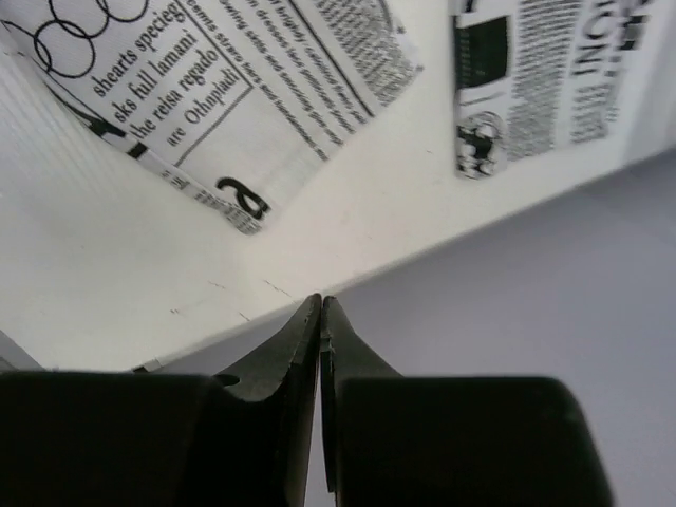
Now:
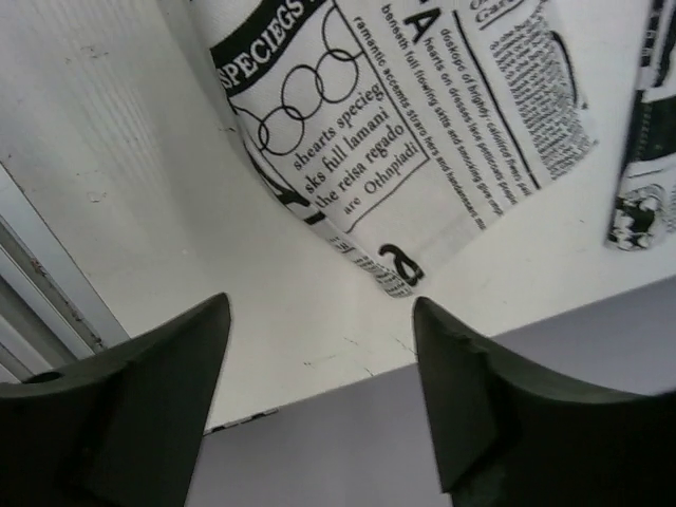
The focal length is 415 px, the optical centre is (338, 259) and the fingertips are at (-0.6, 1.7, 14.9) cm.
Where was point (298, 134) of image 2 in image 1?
[88, 55]
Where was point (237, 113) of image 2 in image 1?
[8, 29]
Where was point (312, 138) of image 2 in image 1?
[108, 61]
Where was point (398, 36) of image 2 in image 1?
out of view
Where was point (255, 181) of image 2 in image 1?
[61, 110]
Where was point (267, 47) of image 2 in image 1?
out of view
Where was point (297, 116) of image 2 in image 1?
[79, 34]
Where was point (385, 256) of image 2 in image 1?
[224, 190]
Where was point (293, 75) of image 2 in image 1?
out of view
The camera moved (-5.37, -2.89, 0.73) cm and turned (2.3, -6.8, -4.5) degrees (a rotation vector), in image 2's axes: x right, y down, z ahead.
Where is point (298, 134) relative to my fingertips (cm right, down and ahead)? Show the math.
Match in image 1: (88, 55)
Lens distortion: small
Without the rotation = (88, 55) rotated by (-2.3, 6.8, 4.5) degrees = (169, 71)
Shift in x = 169 − 298 = -129 px
Pixels from centre = 169 − 338 = -169 px
Depth = (focal length × move right − pixels from centre × move ahead) ÷ shift = (415 × (-5.37) − (-169) × 0.73) ÷ (-129) = (-2228.55 − (-123.37)) ÷ (-129) = -2105.18 ÷ (-129) = 16.3 cm
Right of the camera = (x − centre x) × depth ÷ focal length = (298 − 338) × 16.3 ÷ 415 = -1.6 cm
Down from the camera = (y − centre y) × depth ÷ focal length = (134 − 259) × 16.3 ÷ 415 = -4.9 cm
From the fingertips = (right, down, depth) − fingertips = (-1.6, -4.9, 16.3) − (-0.6, 1.7, 14.9) = (-1.0, -6.6, 1.4) cm
Between the fingers? no
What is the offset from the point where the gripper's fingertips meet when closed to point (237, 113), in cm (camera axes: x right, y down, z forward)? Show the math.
Match in image 1: (8, 29)
Lens distortion: small
Without the rotation = (8, 29) rotated by (-2.3, 6.8, 4.5) degrees = (103, 46)
Shift in x = 103 − 237 = -134 px
Pixels from centre = 103 − 338 = -235 px
Depth = (focal length × move right − pixels from centre × move ahead) ÷ shift = (415 × (-5.37) − (-235) × 0.73) ÷ (-134) = (-2228.55 − (-171.55)) ÷ (-134) = -2057 ÷ (-134) = 15.4 cm
Right of the camera = (x − centre x) × depth ÷ focal length = (237 − 338) × 15.4 ÷ 415 = -3.7 cm
Down from the camera = (y − centre y) × depth ÷ focal length = (113 − 259) × 15.4 ÷ 415 = -5.4 cm
From the fingertips = (right, down, depth) − fingertips = (-3.7, -5.4, 15.4) − (-0.6, 1.7, 14.9) = (-3.1, -7.1, 0.5) cm
Between the fingers? no
